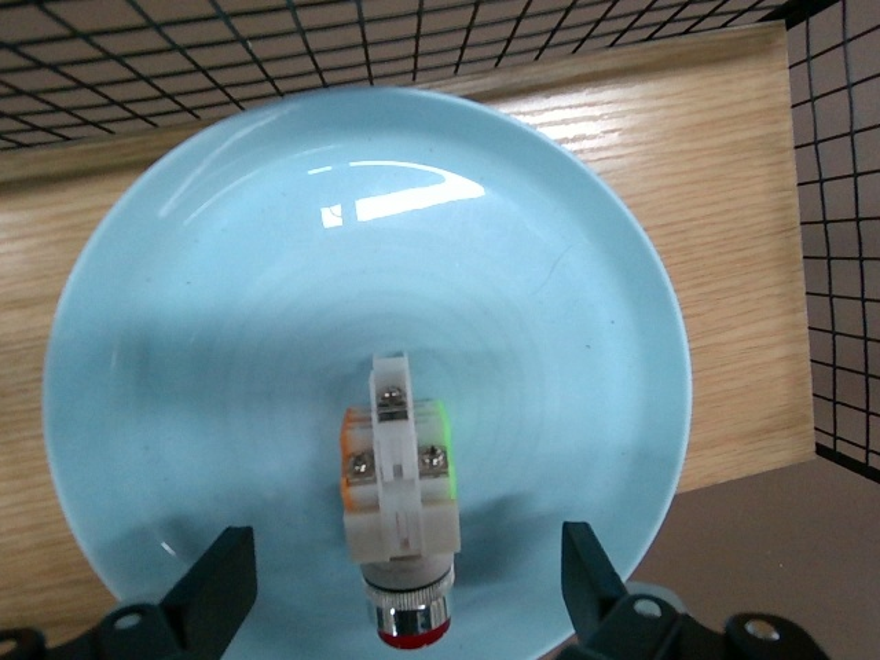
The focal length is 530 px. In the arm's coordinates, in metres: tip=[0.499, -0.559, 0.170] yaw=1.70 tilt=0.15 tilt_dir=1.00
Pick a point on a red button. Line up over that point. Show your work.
Red button: at (398, 497)
Spot straight below the gripper: (410, 537)
Error right in the picture ≈ -0.004 m
Error up in the picture ≈ 0.026 m
Picture right, in the arm's axes = (cos(yaw), sin(yaw)) = (cos(1.70), sin(1.70)) = (-0.129, 0.992)
Picture up, in the arm's axes = (-sin(yaw), cos(yaw)) = (-0.992, -0.129)
Move = error right * picture right + error up * picture up = -0.004 * (-0.129, 0.992) + 0.026 * (-0.992, -0.129) = (-0.025, -0.007) m
Goal = tip + move = (0.499, -0.559) + (-0.025, -0.007) = (0.474, -0.566) m
Length of the move = sqrt((-0.025)^2 + (-0.007)^2) = 0.026 m
Lined up to begin with (within 0.02 m)? 0.026 >= 0.02, so no
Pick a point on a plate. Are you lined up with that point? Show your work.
Plate: at (206, 318)
Spot straight below the gripper: (410, 537)
Error right in the picture ≈ -0.060 m
Error up in the picture ≈ 0.068 m
Picture right, in the arm's axes = (cos(yaw), sin(yaw)) = (cos(1.70), sin(1.70)) = (-0.129, 0.992)
Picture up, in the arm's axes = (-sin(yaw), cos(yaw)) = (-0.992, -0.129)
Move = error right * picture right + error up * picture up = -0.060 * (-0.129, 0.992) + 0.068 * (-0.992, -0.129) = (-0.060, -0.068) m
Goal = tip + move = (0.499, -0.559) + (-0.060, -0.068) = (0.439, -0.627) m
Length of the move = sqrt((-0.060)^2 + (-0.068)^2) = 0.091 m
Lined up (within 0.02 m)? 0.091 >= 0.02, so no
